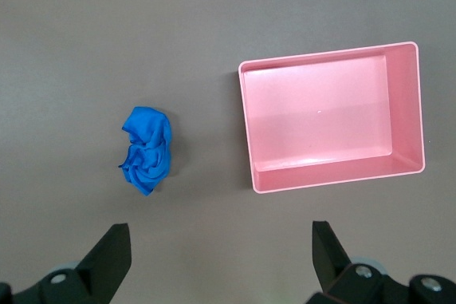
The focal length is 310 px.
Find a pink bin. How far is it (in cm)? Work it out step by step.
Pixel: (332, 117)
Edges: (246, 128), (420, 107)
Span in the image = sqrt((420 - 246)^2 + (128 - 107)^2) = 175 px
Actual span: about 33.5 cm
Depth = focal length * actual span / span in the image = 310 * 33.5 / 175 = 59.3 cm
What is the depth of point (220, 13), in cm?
62.8
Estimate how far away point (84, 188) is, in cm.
66.9
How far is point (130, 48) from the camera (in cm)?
63.4
